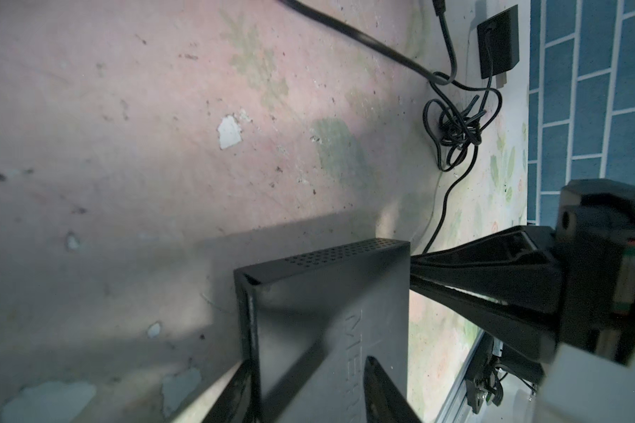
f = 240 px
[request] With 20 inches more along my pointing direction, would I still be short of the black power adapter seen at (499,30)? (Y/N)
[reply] N
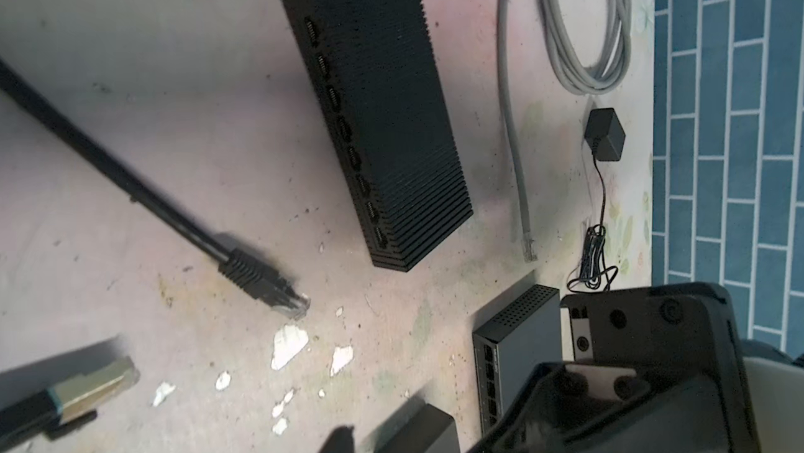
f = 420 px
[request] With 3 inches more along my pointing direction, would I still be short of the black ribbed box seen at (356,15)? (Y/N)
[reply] Y
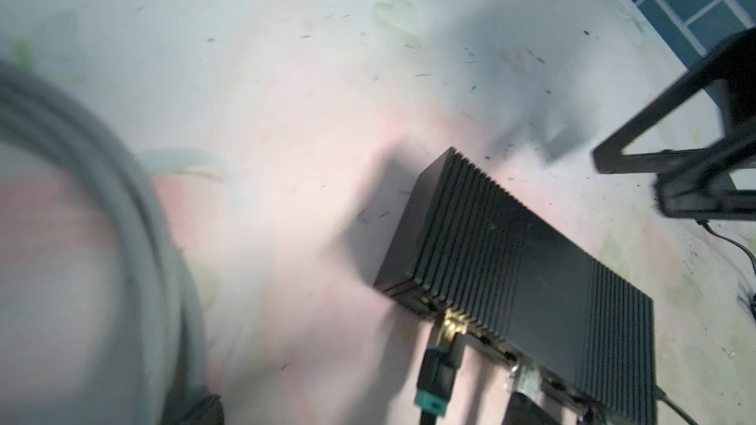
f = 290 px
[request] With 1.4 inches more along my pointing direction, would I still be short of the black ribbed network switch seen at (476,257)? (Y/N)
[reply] Y
